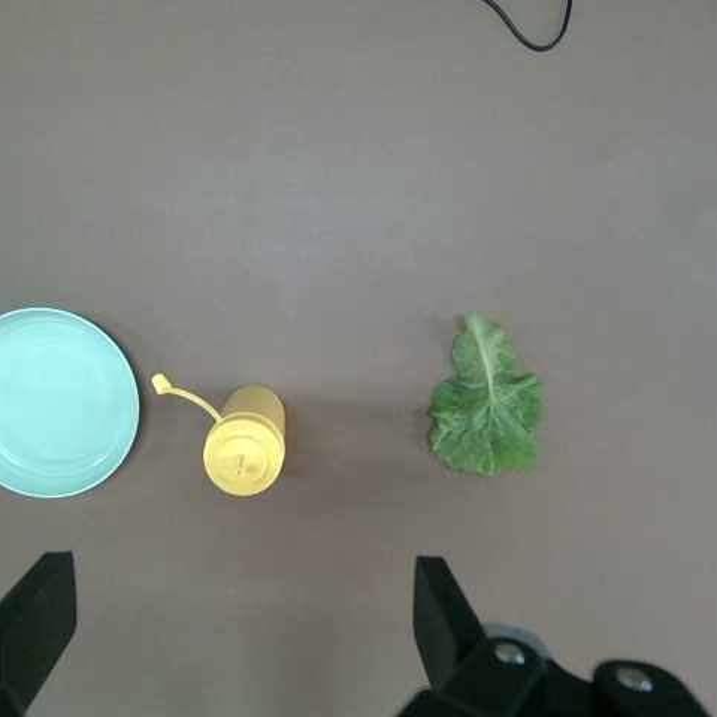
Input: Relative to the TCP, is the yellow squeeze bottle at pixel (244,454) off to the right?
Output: no
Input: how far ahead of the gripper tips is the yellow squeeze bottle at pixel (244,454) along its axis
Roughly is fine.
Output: The yellow squeeze bottle at pixel (244,454): 27 centimeters.
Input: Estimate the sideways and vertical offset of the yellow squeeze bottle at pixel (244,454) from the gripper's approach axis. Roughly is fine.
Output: It's 2 centimeters left and 4 centimeters down in the gripper's frame.
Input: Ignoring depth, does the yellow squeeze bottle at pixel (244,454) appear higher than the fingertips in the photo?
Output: Yes.
